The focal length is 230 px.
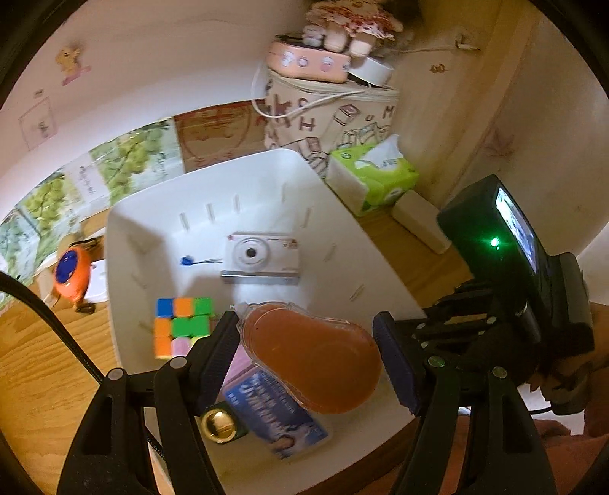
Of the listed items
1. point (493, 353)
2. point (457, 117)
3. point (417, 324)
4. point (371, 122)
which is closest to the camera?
point (493, 353)

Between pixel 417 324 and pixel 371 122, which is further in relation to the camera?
pixel 371 122

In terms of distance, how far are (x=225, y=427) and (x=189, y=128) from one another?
420 mm

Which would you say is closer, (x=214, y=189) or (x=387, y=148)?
(x=214, y=189)

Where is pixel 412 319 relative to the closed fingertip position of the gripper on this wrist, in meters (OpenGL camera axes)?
(0.096, -0.023, -0.058)

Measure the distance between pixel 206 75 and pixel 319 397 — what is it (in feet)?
1.353

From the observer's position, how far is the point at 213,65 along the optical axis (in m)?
0.250

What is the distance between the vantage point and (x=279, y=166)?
291 mm

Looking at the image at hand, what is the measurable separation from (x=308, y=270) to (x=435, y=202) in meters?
0.260

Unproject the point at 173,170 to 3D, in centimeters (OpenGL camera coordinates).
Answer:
(-23.7, 15.2, -35.3)

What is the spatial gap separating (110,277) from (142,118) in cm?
26.5

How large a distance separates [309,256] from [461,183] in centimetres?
27.3

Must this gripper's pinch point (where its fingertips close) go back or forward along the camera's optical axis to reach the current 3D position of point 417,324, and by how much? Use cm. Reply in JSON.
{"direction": "forward", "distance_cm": 4.4}

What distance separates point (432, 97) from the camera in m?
0.264

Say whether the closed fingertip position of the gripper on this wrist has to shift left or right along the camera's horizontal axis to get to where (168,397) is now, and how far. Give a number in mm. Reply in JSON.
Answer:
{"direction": "left", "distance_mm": 43}

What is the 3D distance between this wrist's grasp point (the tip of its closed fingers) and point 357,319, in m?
0.146

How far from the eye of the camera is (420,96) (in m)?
0.280

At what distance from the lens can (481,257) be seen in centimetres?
8.6

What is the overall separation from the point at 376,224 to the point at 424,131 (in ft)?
0.596

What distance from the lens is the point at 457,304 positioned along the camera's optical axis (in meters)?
0.166

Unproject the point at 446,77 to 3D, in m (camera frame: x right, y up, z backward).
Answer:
(0.211, 0.263, -0.224)

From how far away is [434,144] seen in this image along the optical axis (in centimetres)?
30.7

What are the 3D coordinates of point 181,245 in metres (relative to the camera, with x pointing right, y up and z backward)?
(-0.164, 0.013, -0.280)

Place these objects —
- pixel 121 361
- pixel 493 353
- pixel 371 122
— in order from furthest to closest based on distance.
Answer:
pixel 371 122 → pixel 121 361 → pixel 493 353

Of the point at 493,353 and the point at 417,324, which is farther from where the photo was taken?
the point at 417,324

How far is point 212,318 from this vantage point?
0.627 ft

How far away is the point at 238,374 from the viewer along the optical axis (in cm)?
18.4
